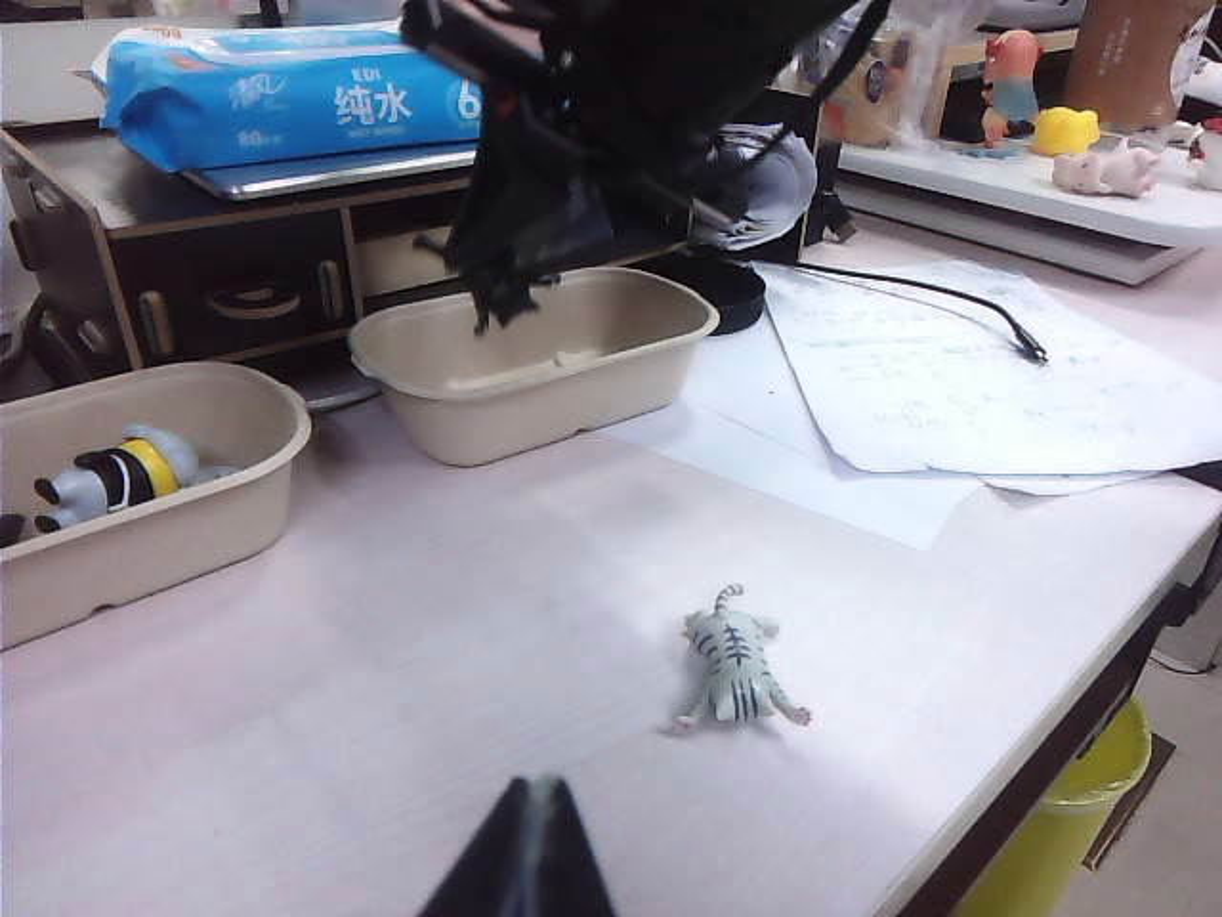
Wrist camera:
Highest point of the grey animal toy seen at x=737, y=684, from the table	0.7 in.
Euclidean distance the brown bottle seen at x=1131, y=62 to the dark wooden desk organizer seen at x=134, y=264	32.2 in.
